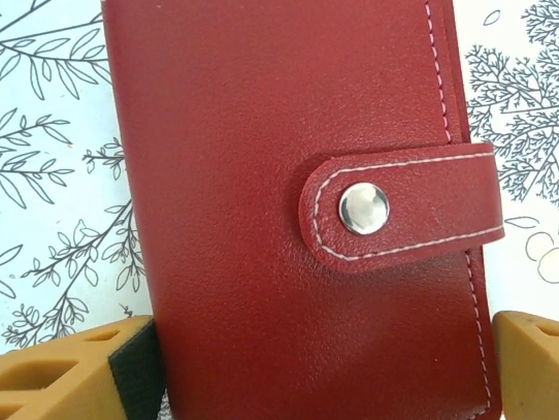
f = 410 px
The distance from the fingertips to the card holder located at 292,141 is 47 mm.
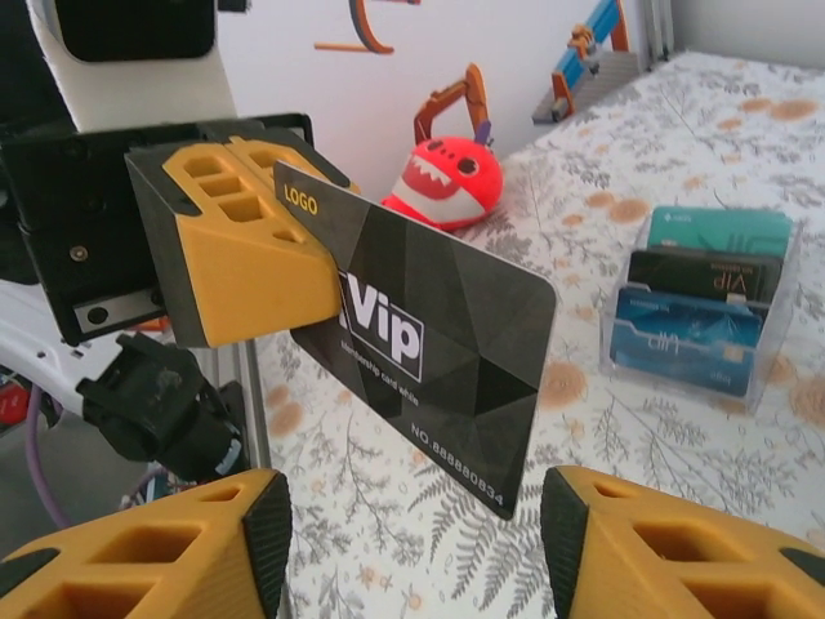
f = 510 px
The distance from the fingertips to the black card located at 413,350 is 29 mm.
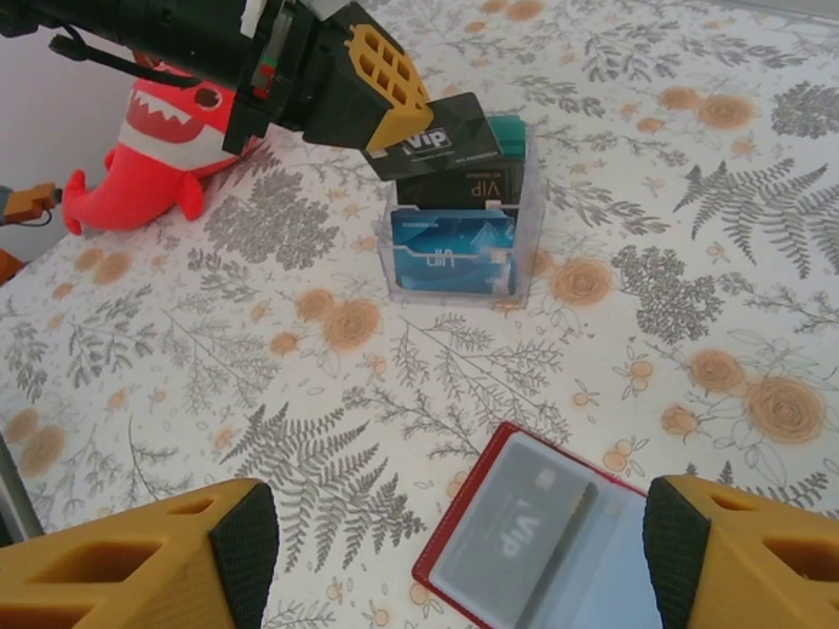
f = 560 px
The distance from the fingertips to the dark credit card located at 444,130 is 275 mm.
